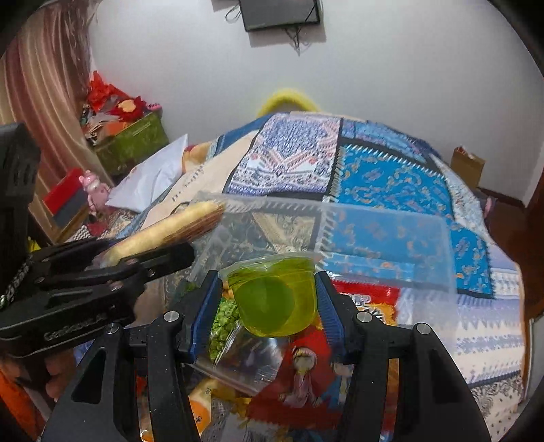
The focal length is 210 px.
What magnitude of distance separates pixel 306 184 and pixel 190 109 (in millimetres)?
1371

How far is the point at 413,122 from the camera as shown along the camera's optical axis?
2.908ft

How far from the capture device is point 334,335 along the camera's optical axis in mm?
73

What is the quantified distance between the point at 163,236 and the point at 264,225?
16.4 centimetres

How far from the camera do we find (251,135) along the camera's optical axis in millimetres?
422

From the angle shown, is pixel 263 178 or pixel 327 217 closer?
pixel 327 217

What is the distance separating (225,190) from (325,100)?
3.317ft

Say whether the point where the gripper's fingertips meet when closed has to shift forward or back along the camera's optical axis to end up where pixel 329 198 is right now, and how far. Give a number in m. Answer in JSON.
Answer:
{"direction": "forward", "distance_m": 0.139}

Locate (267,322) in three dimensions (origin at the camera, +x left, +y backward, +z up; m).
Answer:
(0.000, -0.091, -0.045)

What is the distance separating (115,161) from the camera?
1.18 metres

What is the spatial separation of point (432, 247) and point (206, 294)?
241 millimetres

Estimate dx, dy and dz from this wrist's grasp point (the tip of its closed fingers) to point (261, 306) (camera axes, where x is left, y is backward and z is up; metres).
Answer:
(0.003, 0.038, 0.000)

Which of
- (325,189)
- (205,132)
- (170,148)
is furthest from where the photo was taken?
(205,132)

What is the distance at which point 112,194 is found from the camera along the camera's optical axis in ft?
2.56

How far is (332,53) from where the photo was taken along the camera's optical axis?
781 mm

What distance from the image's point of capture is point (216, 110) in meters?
1.24

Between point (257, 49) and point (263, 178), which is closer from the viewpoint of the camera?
point (263, 178)

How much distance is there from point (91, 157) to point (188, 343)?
1799 millimetres

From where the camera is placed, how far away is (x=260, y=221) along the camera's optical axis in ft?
0.93

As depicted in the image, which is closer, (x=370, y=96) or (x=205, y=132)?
(x=370, y=96)

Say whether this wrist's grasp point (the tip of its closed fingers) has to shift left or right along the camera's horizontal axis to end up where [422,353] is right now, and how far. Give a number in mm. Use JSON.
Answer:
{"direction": "right", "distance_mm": 52}

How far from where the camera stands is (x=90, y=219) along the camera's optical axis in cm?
73.4

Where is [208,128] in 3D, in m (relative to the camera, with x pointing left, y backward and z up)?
(0.412, -1.359, 0.696)

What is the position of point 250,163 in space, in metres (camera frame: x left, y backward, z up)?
(0.028, -0.359, 0.110)

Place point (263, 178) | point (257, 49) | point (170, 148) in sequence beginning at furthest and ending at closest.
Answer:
point (257, 49) > point (170, 148) > point (263, 178)

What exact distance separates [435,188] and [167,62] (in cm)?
161.1

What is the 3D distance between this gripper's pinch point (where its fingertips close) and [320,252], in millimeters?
114
